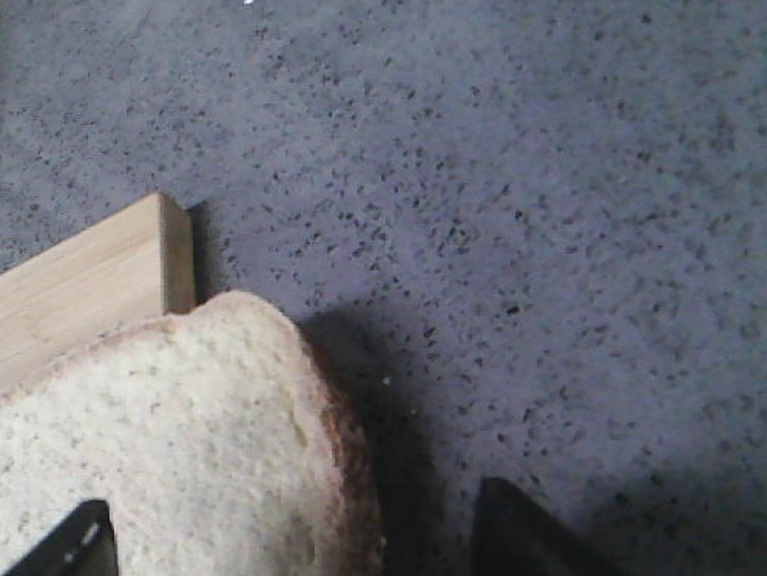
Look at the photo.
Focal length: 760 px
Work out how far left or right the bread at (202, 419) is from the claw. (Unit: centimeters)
Just about 2 cm to the left.
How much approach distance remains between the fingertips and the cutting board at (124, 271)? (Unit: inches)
Something like 5 in.
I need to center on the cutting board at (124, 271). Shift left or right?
Easy: left.
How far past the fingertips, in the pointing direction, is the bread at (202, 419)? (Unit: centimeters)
That'd be 5 cm.
